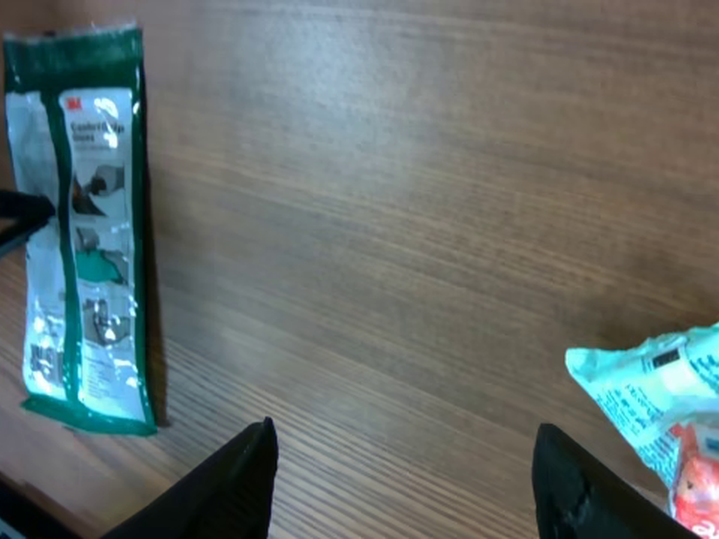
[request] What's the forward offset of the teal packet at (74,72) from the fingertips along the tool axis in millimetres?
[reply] 286
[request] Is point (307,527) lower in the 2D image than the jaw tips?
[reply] yes
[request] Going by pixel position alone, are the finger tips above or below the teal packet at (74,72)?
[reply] below
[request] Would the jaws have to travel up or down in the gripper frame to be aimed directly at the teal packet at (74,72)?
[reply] up
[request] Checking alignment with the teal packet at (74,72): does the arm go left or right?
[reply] left
